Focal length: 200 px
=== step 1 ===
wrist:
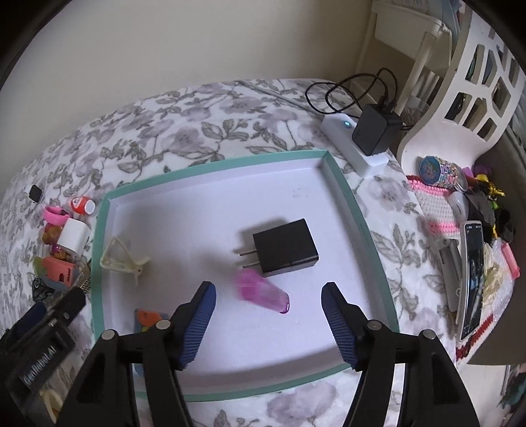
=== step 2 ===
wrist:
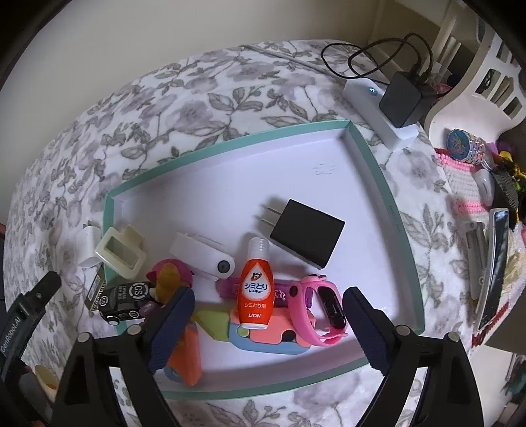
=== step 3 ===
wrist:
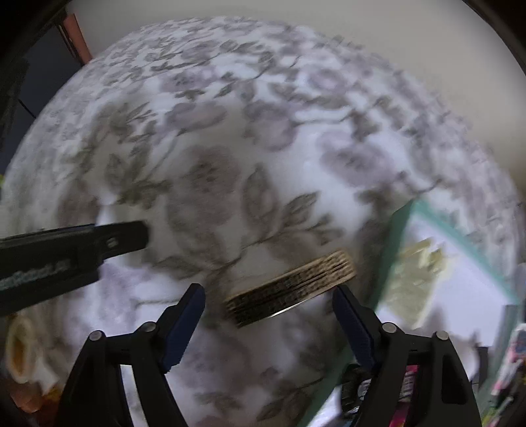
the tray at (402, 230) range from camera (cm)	11.0
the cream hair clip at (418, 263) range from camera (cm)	9.6
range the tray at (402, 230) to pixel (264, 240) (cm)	9.3
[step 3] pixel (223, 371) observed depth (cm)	11.4
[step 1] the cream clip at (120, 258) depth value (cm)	17.3
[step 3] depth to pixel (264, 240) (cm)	13.6
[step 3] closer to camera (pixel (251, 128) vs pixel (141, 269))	pixel (141, 269)
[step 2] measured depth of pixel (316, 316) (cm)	16.9
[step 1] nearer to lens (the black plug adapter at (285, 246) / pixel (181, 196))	black plug adapter at (285, 246)
